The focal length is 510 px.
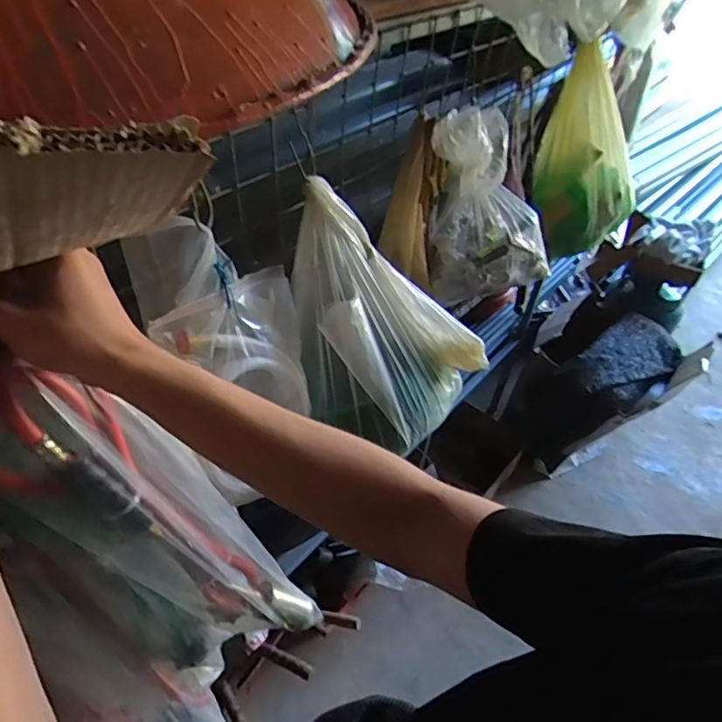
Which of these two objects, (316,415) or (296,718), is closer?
(316,415)

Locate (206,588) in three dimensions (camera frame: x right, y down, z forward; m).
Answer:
(-0.171, 0.252, 0.563)

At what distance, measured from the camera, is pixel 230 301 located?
20.50 inches

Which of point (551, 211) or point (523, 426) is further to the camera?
point (523, 426)

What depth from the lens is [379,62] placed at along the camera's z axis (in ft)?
1.871

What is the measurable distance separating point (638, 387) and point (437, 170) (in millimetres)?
1231

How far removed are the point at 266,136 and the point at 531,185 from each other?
688mm

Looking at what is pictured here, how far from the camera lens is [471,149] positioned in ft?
2.353

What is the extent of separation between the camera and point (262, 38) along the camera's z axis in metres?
0.332

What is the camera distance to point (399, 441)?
64.3 centimetres

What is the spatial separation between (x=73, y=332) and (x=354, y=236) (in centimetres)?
34.3

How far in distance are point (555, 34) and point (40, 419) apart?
721 millimetres

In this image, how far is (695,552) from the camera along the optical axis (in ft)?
0.893

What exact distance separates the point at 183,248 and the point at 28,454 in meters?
0.220

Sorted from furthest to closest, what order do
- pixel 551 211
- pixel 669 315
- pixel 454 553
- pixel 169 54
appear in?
pixel 669 315 → pixel 551 211 → pixel 454 553 → pixel 169 54

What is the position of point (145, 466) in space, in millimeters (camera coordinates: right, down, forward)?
(-193, 94, 457)

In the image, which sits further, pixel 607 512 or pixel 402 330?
pixel 607 512

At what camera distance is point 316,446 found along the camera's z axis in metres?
0.369

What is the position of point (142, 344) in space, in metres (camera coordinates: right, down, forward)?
(-0.147, -0.011, 0.343)

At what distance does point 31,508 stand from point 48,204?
27.8 centimetres

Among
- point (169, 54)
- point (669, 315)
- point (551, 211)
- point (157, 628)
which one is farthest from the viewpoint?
point (669, 315)

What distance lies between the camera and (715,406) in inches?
89.11

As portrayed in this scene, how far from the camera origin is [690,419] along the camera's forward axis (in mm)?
2163
